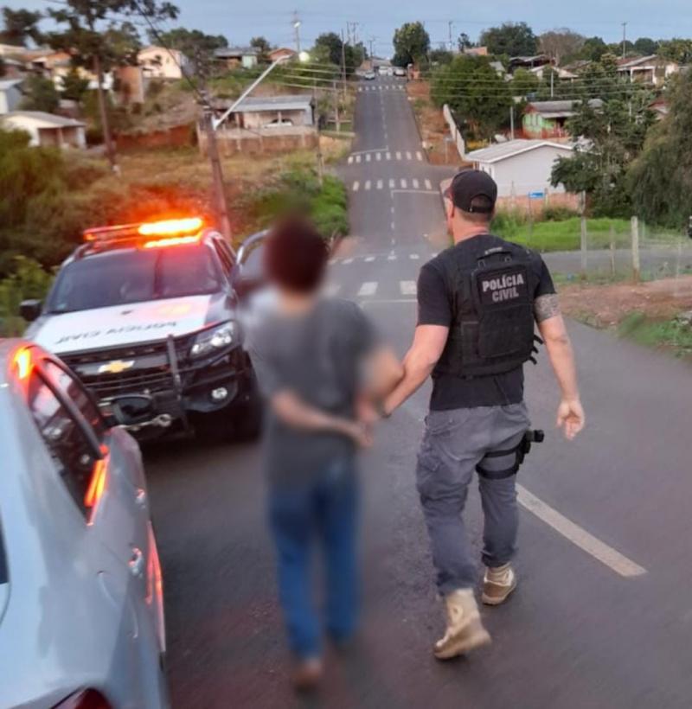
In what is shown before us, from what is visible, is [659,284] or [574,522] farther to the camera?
[659,284]

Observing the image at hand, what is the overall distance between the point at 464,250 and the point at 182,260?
171 centimetres

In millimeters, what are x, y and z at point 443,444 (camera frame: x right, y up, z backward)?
(398, -370, -3783)

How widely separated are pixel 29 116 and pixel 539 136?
42736 millimetres

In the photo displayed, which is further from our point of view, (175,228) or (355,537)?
(175,228)

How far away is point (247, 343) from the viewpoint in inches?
41.3

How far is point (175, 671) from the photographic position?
4074 mm

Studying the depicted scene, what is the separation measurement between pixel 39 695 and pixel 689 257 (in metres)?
24.3

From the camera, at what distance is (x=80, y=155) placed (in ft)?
84.2

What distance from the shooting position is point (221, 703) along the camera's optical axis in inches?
150

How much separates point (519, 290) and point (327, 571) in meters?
2.57

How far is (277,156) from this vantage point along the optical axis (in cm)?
231

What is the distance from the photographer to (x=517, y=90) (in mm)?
69375

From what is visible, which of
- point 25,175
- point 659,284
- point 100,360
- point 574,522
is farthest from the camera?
point 25,175

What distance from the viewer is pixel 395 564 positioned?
4918 mm

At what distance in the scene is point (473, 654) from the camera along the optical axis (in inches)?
160

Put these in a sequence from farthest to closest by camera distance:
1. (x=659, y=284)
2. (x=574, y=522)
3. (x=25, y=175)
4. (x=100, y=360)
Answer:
(x=25, y=175) > (x=659, y=284) > (x=574, y=522) > (x=100, y=360)

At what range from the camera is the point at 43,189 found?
22.0 meters

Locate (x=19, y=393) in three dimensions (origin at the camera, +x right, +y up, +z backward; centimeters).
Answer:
(-110, -13, -312)

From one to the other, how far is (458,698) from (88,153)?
920 inches

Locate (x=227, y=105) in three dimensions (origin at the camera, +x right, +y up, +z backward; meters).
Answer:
(-0.37, 0.78, -2.91)

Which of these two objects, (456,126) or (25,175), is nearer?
(25,175)

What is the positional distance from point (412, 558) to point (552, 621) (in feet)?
3.11
